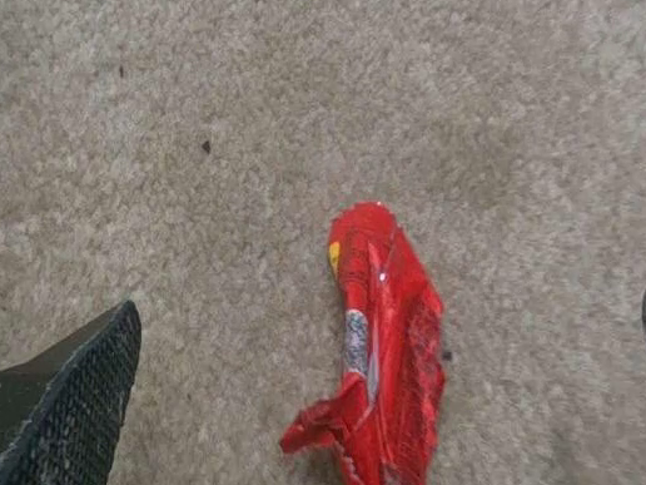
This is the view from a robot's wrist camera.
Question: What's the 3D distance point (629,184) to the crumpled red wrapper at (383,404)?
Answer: 0.096 m

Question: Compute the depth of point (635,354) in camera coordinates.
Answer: 0.159 m

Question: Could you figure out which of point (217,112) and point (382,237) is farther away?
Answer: point (217,112)

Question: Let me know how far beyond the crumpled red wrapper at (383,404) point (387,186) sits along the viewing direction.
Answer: 0.040 m

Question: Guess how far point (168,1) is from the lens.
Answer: 0.198 m

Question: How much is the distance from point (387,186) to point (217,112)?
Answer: 0.053 m

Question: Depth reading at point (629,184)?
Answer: 0.178 m

